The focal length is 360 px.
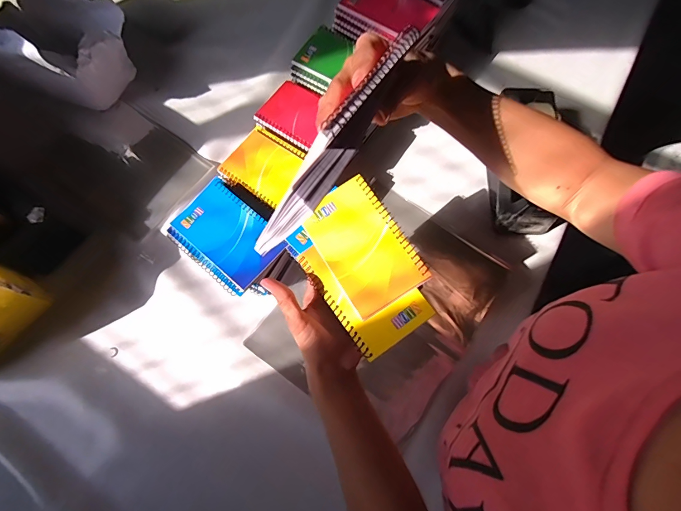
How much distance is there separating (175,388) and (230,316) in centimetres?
11.6

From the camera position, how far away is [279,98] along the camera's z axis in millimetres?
531

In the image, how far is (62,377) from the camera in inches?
18.91

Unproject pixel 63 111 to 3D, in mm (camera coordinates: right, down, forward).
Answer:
(-470, -244, 606)

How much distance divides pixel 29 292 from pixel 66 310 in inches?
2.06

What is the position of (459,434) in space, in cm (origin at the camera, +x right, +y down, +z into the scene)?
(9.7, 14.6, 29.2)

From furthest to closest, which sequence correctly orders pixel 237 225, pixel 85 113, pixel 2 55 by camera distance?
pixel 85 113 → pixel 2 55 → pixel 237 225

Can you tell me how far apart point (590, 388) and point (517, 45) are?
69.8cm

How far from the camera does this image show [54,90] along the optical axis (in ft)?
1.82

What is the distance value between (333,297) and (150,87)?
0.55m

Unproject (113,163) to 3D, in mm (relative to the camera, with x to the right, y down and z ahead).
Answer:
(-384, -155, 605)

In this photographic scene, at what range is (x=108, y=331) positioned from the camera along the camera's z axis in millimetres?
503

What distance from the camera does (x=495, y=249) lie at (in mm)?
541

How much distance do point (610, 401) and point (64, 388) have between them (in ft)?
1.96

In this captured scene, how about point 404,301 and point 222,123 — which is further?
point 222,123

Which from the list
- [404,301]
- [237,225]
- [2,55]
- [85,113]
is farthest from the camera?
[85,113]

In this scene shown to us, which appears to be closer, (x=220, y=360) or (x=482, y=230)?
(x=220, y=360)

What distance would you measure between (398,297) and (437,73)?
20.7 centimetres

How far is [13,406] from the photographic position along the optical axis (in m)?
0.47

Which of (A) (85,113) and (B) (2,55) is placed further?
(A) (85,113)

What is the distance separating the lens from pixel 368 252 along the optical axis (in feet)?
1.19

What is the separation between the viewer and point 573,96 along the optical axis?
0.63m

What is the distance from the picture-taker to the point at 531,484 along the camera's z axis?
8.66 inches
